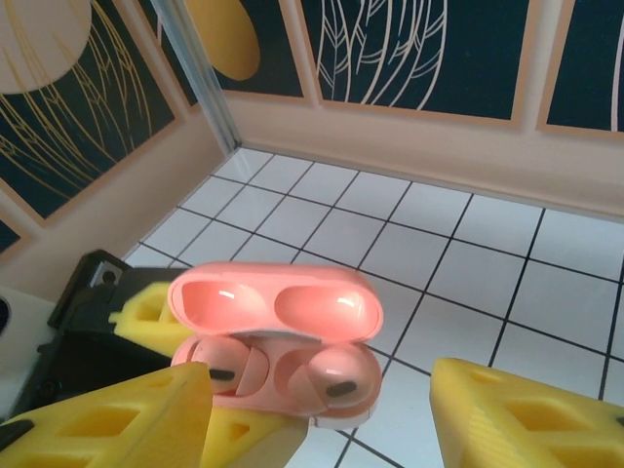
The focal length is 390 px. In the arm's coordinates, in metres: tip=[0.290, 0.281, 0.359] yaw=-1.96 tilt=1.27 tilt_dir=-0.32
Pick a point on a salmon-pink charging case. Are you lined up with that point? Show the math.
Salmon-pink charging case: at (324, 377)
Where the gripper would land if it went straight down: (321, 381)
Error right in the picture ~ 0.001 m
Error up in the picture ~ 0.001 m
Picture right, in the arm's axes = (cos(yaw), sin(yaw)) = (cos(-1.96), sin(-1.96)) = (-0.379, -0.925)
Picture up, in the arm's axes = (-sin(yaw), cos(yaw)) = (0.925, -0.379)
Move = error right * picture right + error up * picture up = 0.001 * (-0.379, -0.925) + 0.001 * (0.925, -0.379) = (0.001, -0.001) m
Goal = tip + move = (0.290, 0.281) + (0.001, -0.001) = (0.291, 0.280) m
Length of the move = sqrt(0.001**2 + (-0.001)**2) = 0.001 m
Lined up (within 0.02 m)? 0.001 < 0.02, so yes
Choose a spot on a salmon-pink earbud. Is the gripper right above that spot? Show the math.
Salmon-pink earbud: at (239, 368)
Where the gripper would land if it went straight down: (321, 381)
Error right in the picture ~ -0.023 m
Error up in the picture ~ 0.008 m
Picture right, in the arm's axes = (cos(yaw), sin(yaw)) = (cos(-1.96), sin(-1.96)) = (-0.379, -0.925)
Picture up, in the arm's axes = (-sin(yaw), cos(yaw)) = (0.925, -0.379)
Move = error right * picture right + error up * picture up = -0.023 * (-0.379, -0.925) + 0.008 * (0.925, -0.379) = (0.016, 0.018) m
Goal = tip + move = (0.290, 0.281) + (0.016, 0.018) = (0.306, 0.299) m
Length of the move = sqrt(0.016**2 + 0.018**2) = 0.024 m
Lined up (within 0.02 m)? 0.024 >= 0.02, so no
